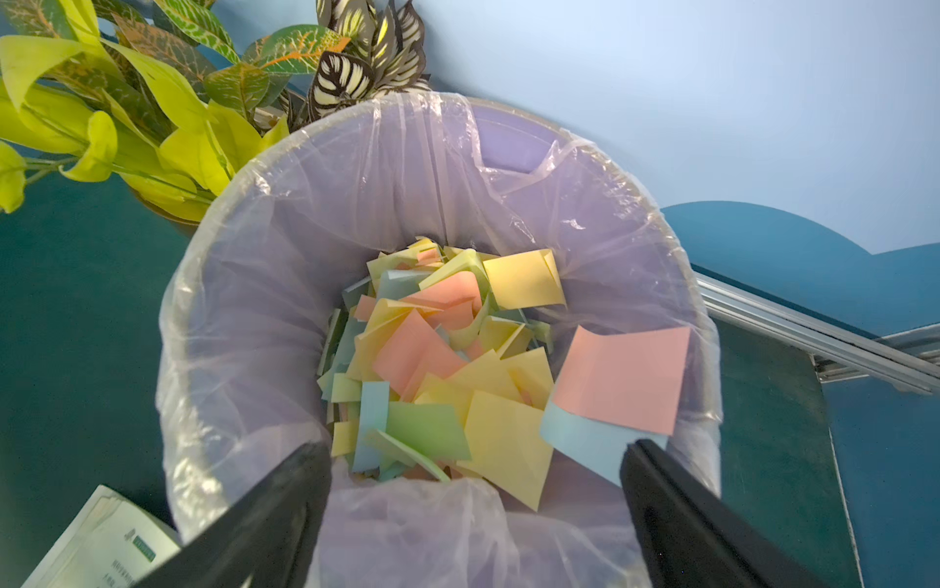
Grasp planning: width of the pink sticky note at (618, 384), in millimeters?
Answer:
~65 millimeters
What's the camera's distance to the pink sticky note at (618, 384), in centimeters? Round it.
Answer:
~18 centimeters
